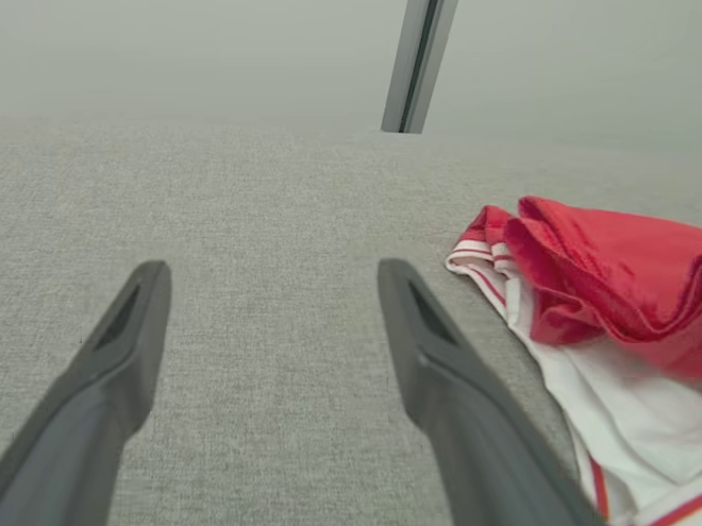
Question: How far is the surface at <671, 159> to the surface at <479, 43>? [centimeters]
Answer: 32.8

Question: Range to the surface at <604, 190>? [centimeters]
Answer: 41.2

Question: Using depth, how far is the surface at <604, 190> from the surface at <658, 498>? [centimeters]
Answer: 27.3

